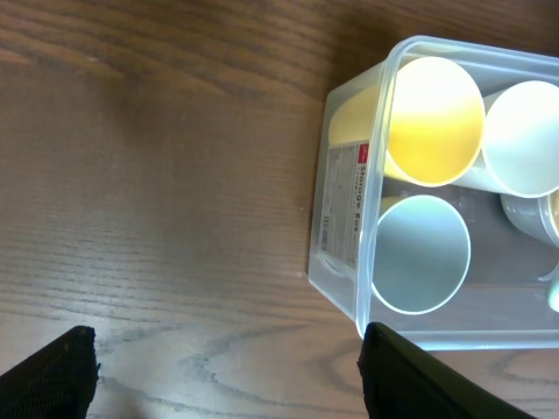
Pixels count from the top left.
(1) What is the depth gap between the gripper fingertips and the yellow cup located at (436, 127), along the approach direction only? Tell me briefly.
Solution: I'd say 7.0 inches.
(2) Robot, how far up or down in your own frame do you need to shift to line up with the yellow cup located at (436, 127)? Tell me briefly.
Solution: Roughly 0.6 inches up.
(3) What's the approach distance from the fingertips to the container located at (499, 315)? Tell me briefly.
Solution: About 8.7 inches.
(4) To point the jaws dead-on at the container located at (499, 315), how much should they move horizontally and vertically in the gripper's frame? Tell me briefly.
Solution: Shift 10.8 inches to the right and 7.1 inches down.
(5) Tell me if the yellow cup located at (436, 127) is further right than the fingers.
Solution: Yes
